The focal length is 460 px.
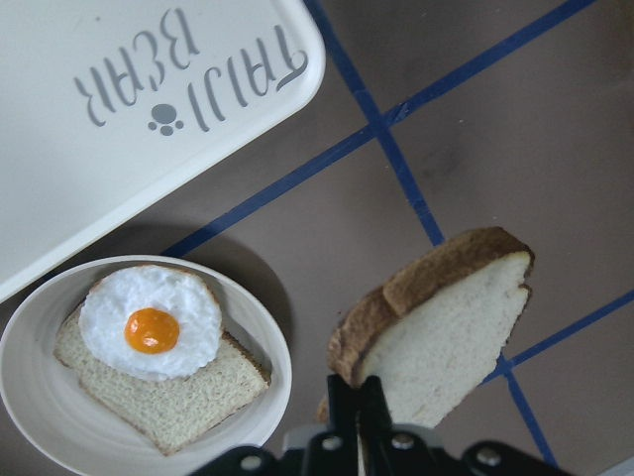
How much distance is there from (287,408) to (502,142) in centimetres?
26.8

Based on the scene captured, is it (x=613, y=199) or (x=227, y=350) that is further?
(x=613, y=199)

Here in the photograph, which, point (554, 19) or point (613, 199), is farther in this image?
point (613, 199)

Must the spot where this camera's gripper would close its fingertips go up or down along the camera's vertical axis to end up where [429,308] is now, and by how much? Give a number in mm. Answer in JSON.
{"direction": "up", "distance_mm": 36}

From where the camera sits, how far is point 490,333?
7.17 inches

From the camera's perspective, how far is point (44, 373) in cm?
32.8

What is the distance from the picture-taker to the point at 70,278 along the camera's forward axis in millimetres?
292

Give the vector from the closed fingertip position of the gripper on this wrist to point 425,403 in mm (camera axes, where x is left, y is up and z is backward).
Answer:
(-29, -6, -20)

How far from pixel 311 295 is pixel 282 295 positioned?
0.022m

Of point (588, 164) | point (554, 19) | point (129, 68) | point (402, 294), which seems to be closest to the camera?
point (402, 294)

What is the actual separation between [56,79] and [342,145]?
0.177 m

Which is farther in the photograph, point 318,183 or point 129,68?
point 318,183

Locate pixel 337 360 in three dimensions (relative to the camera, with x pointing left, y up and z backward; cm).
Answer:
(-0.5, -4.2, -15.2)

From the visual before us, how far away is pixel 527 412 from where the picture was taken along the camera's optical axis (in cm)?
42.0

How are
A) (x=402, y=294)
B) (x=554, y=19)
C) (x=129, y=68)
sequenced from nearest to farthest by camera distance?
(x=402, y=294)
(x=129, y=68)
(x=554, y=19)

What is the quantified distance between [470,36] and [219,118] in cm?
16.9

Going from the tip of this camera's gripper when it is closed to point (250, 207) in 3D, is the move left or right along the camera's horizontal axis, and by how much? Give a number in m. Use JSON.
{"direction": "left", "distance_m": 0.061}

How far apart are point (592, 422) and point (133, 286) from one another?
1.421 ft

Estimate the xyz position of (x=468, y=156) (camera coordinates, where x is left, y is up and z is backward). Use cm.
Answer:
(-10.2, 5.5, -32.3)

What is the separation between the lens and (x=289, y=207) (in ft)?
1.044

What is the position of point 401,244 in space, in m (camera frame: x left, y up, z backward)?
(-0.059, -0.007, -0.341)

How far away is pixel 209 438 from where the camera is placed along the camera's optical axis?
370mm

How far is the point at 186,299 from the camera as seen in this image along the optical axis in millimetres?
303

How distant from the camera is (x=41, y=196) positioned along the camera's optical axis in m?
0.291

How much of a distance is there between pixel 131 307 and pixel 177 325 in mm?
32

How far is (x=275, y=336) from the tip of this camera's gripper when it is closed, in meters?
0.172

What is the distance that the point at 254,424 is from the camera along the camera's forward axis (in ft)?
1.185
